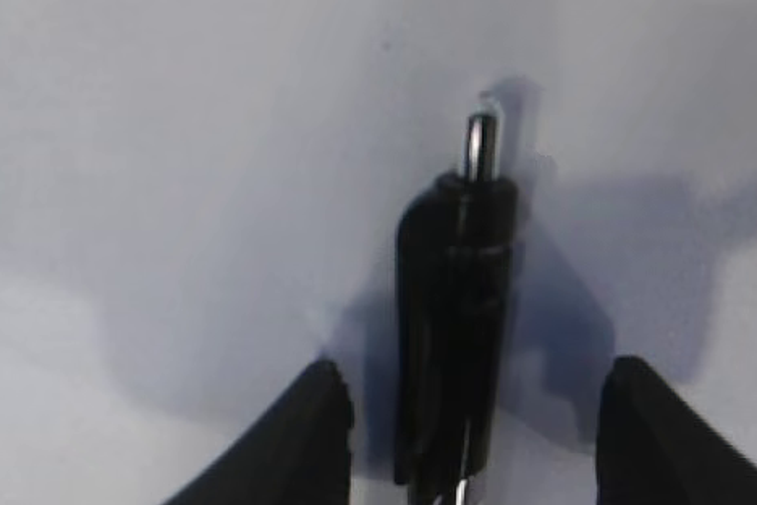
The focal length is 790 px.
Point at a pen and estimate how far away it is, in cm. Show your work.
Position in the image: (453, 246)
Edges: (402, 368), (497, 378)
Span in pixels = √((497 − 402)² + (378 − 368)²) = 96 px
Real span ≈ 1.3 cm
Depth = focal length × real span ÷ span in pixels = 790 × 1.3 ÷ 96 = 10.7 cm
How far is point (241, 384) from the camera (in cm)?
11.8
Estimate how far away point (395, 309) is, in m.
0.12
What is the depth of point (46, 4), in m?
0.10
